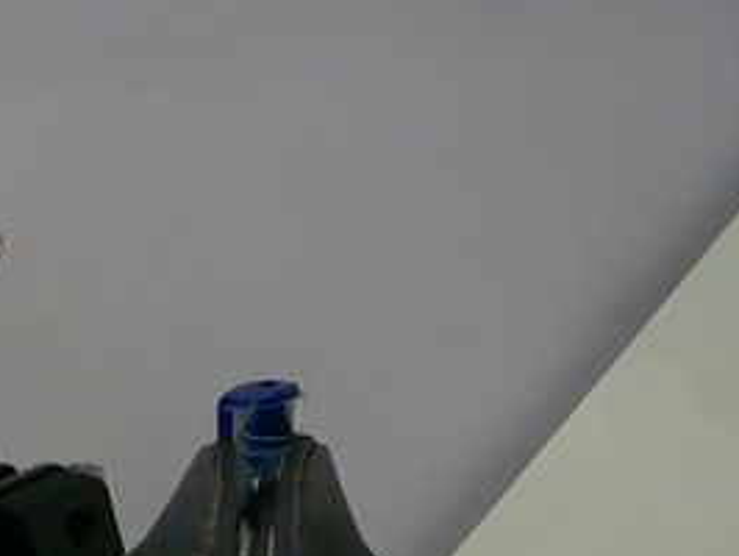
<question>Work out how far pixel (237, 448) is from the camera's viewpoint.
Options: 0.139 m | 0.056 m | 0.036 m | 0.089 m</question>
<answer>0.139 m</answer>
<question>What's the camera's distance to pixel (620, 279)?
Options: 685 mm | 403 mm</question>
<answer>685 mm</answer>
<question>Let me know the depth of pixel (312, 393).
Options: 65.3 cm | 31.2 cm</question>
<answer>65.3 cm</answer>
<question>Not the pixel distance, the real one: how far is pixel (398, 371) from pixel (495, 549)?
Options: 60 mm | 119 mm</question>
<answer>119 mm</answer>
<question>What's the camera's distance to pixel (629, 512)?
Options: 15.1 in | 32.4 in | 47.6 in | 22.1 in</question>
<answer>22.1 in</answer>
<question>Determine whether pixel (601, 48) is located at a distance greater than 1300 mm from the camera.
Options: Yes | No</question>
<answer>No</answer>
